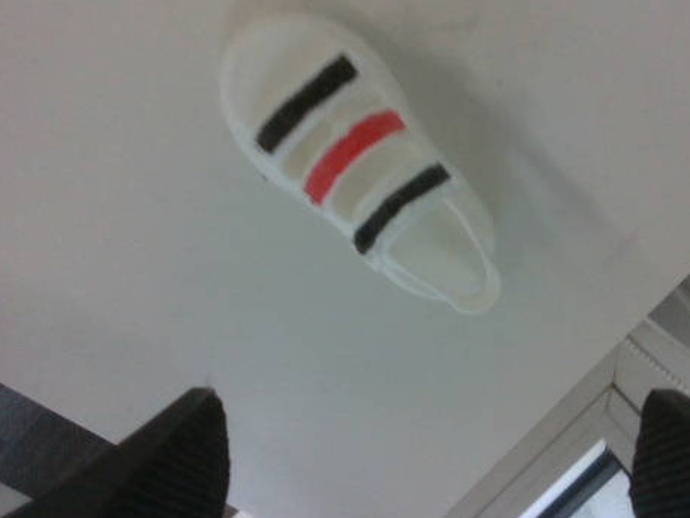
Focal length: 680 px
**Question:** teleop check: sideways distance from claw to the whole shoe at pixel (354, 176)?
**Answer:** left: 2.1 cm

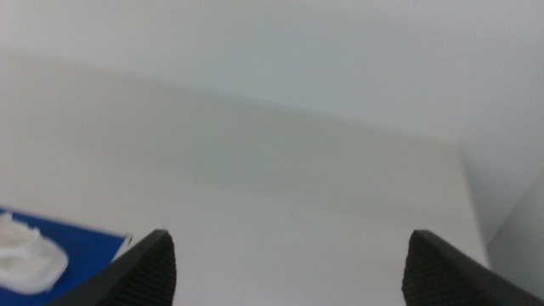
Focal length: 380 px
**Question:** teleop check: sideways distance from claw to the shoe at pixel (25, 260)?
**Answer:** left: 22.9 cm

